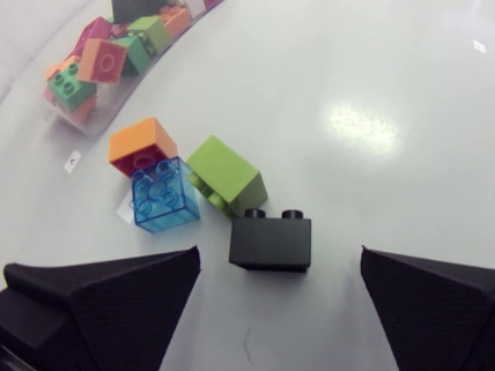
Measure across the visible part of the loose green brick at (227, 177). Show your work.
Physical span ≈ 2.5 cm
Endpoints: (207, 198), (246, 159)
Span in the image = sqrt((246 - 207)^2 + (198 - 159)^2) = 55 px
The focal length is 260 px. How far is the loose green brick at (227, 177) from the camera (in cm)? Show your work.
Depth = focal length * physical span / span in the image = 260 * 2.5 / 55 = 11.8 cm
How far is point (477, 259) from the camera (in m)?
0.114
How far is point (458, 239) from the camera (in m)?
0.120
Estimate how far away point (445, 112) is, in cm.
15.3
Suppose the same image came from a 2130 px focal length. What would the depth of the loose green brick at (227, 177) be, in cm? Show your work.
Depth = focal length * physical span / span in the image = 2130 * 2.5 / 55 = 96.8 cm
